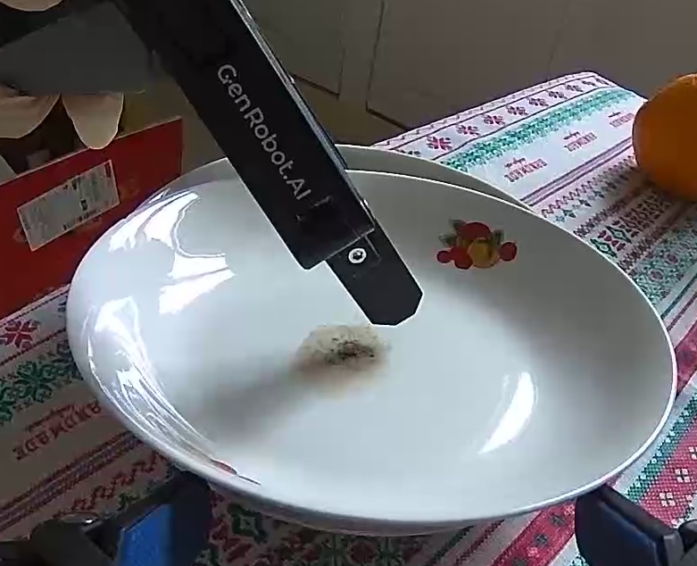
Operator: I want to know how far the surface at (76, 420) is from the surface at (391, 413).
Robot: 117 millimetres
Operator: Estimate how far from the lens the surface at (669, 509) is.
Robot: 211 millimetres
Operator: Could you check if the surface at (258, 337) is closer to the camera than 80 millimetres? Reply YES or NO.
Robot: NO
